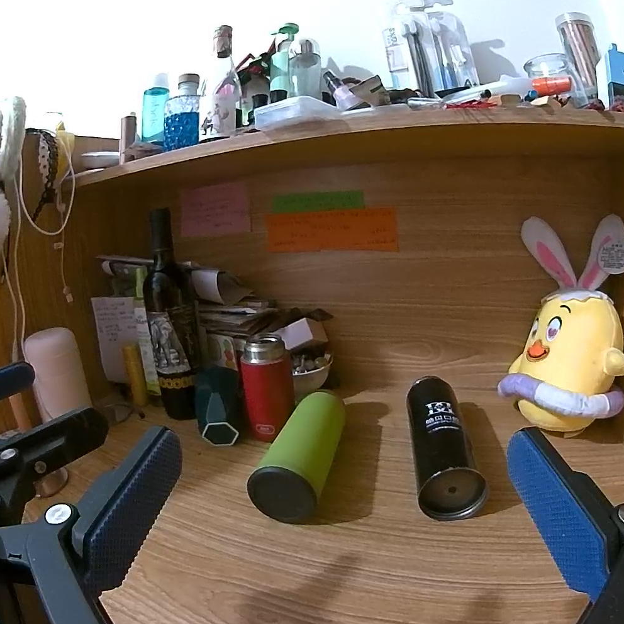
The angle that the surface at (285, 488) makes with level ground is 87 deg.
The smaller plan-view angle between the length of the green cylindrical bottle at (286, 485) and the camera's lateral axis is 76 deg.
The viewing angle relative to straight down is 76 deg.
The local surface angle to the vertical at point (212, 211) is 1 deg.
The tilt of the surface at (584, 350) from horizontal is 61 deg.
